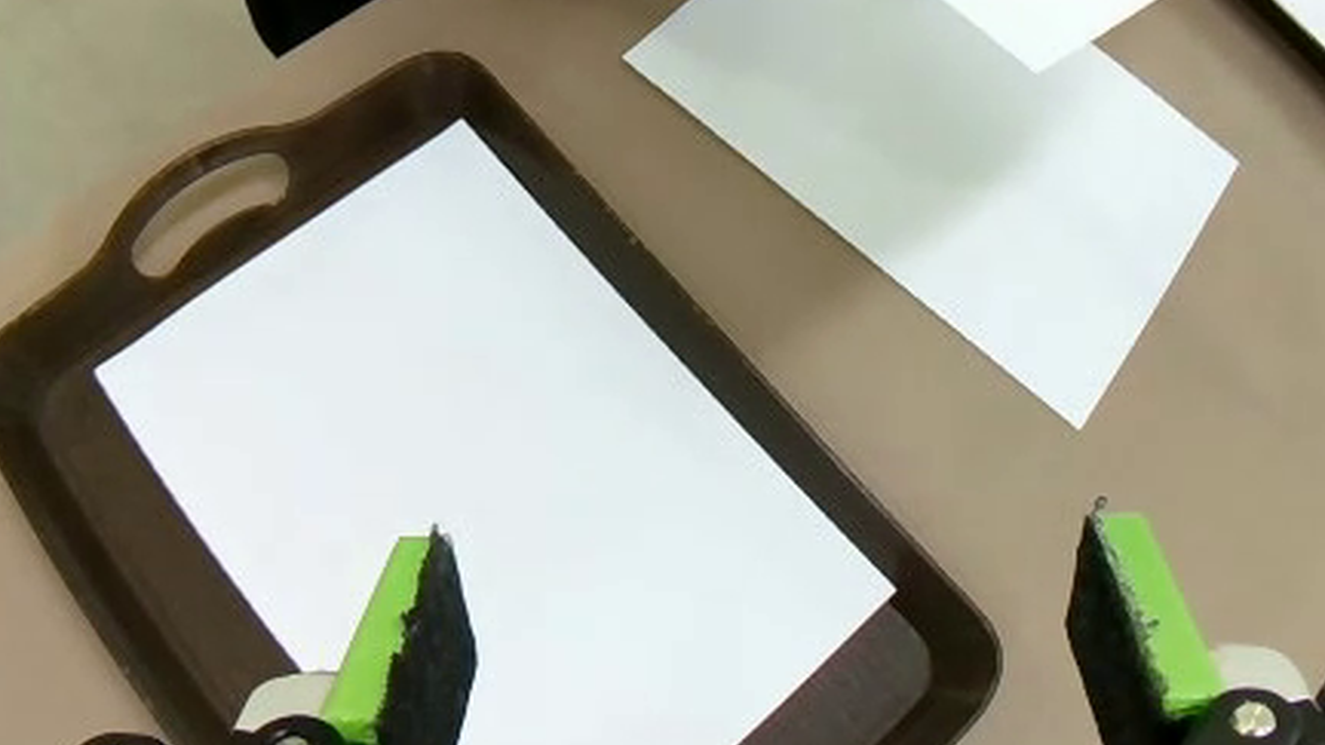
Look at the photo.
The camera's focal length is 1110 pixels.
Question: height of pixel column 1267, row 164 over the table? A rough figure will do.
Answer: about 0 centimeters

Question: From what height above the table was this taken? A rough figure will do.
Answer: about 47 centimeters

